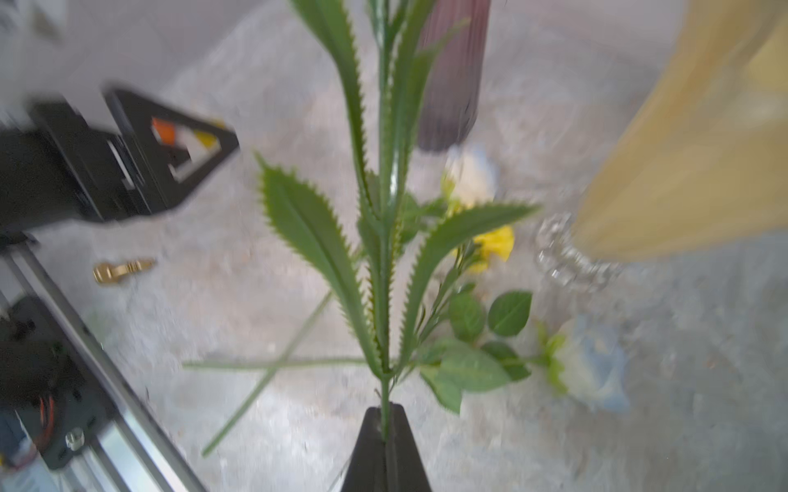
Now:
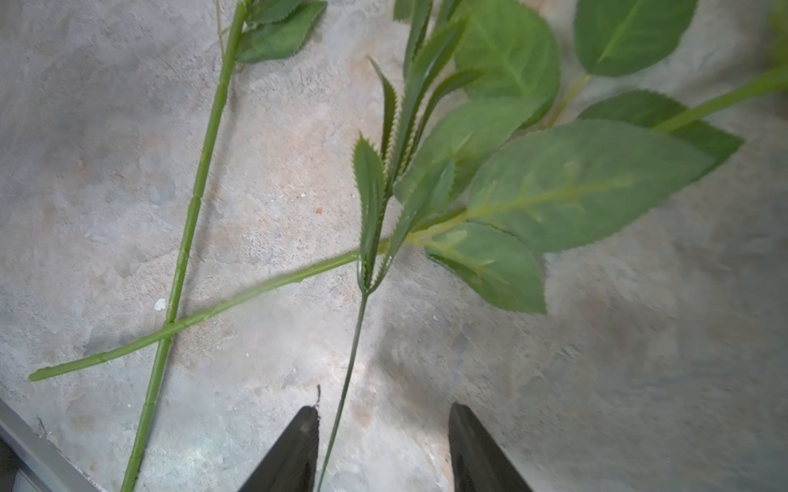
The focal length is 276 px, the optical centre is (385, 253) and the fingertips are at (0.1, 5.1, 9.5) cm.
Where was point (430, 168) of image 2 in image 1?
[433, 346]
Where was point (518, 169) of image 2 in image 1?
[460, 357]
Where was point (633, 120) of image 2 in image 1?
[499, 355]
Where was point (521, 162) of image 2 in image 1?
[462, 355]
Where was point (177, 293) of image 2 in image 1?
[290, 347]
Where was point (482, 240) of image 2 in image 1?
[442, 377]
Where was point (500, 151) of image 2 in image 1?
[456, 348]
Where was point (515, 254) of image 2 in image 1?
[452, 386]
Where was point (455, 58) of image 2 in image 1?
[448, 307]
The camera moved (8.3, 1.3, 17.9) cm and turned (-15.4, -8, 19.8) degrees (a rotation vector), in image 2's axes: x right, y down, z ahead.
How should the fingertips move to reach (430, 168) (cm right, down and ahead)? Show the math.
Match in image 1: (433, 346)
Lens distortion: small, but non-square pixels can throw off triangulation
Depth by eye ≈ 9.7 cm
Right of the camera ≈ 1.6 cm
Down from the camera ≈ -2.8 cm
From the fingertips = (right, down, depth) − fingertips = (1.6, -2.8, 9.7) − (0.1, 5.1, 9.5) = (1.5, -7.9, 0.2) cm
Would the fingertips close on that exact spot? no
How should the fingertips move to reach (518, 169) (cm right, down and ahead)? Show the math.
Match in image 1: (460, 357)
Lens distortion: small, but non-square pixels can throw off triangulation
Depth by eye ≈ 9.3 cm
Right of the camera = (x − centre x) × depth ÷ focal length = (518 − 385) × 9.3 ÷ 276 = 4.5 cm
Down from the camera = (y − centre y) × depth ÷ focal length = (169 − 253) × 9.3 ÷ 276 = -2.8 cm
From the fingertips = (right, down, depth) − fingertips = (4.5, -2.8, 9.3) − (0.1, 5.1, 9.5) = (4.4, -7.9, -0.2) cm
Would the fingertips close on that exact spot? no
